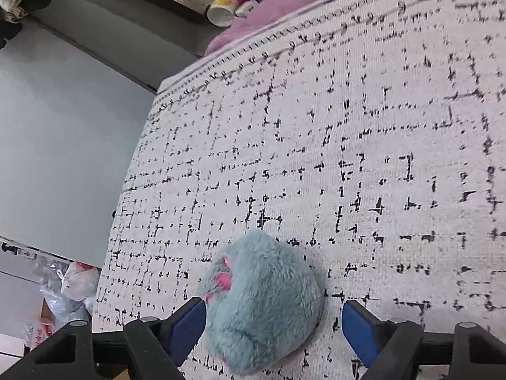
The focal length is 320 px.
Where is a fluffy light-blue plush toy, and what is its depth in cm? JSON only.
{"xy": [264, 301], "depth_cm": 19.8}
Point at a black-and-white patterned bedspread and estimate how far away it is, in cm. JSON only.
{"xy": [394, 158], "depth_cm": 22.4}
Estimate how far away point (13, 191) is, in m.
1.025
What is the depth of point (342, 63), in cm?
28.6
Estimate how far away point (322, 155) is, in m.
0.271
